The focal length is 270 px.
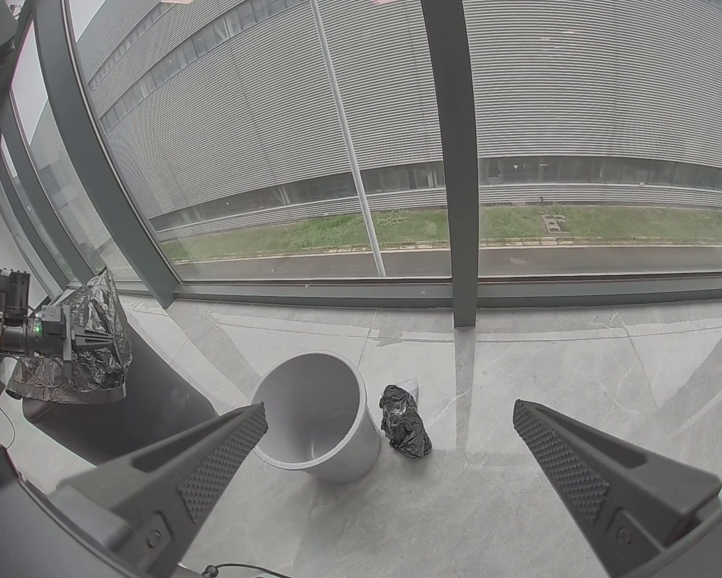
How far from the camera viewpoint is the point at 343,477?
0.486m

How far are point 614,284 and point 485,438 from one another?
0.640 metres

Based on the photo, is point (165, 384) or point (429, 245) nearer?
point (165, 384)

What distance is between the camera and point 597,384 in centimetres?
49.3

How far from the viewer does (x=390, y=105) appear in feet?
1.771

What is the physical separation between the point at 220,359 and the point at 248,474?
0.450 metres

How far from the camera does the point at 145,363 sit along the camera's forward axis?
1.585 feet

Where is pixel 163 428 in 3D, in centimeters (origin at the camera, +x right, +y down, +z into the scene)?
(-43.1, 30.4, 47.6)

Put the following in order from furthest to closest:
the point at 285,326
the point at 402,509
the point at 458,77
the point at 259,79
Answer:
the point at 285,326
the point at 259,79
the point at 402,509
the point at 458,77

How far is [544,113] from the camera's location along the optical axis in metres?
0.456

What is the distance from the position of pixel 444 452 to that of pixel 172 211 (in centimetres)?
129.7

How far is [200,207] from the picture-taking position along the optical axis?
0.940 m

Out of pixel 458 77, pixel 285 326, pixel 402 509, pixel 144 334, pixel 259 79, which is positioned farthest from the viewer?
pixel 144 334

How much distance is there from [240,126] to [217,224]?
431 mm

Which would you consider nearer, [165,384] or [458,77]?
[458,77]

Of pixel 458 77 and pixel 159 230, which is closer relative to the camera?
pixel 458 77

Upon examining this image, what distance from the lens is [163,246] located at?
1.200 meters

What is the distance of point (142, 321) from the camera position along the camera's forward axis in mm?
1290

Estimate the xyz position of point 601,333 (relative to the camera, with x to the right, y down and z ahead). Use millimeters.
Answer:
(667, 136, 579)

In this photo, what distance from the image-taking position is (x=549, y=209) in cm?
60.2

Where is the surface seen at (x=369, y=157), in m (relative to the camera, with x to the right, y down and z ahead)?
(0.017, -0.338, 0.645)

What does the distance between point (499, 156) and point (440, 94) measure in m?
0.274

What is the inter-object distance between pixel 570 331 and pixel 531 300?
0.152m
